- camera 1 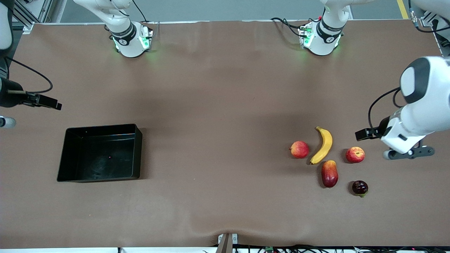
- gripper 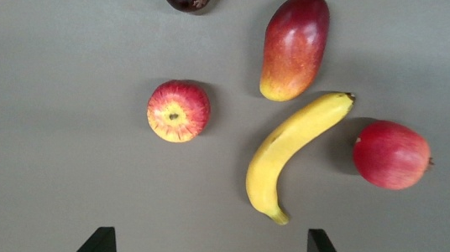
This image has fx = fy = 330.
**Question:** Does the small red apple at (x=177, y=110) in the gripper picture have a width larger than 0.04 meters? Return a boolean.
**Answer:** True

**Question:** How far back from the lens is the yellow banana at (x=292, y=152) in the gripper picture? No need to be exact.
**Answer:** 0.39 meters.

